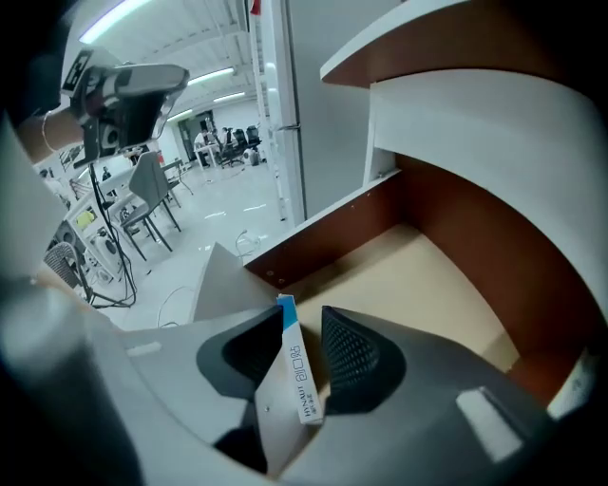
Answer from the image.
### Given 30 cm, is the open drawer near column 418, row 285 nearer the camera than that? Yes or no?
yes

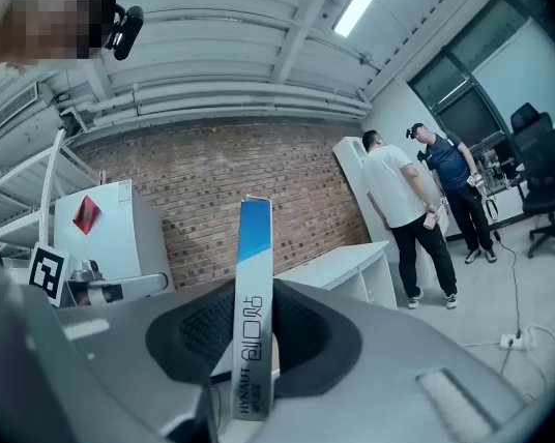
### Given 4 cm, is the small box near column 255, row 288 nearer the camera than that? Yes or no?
no

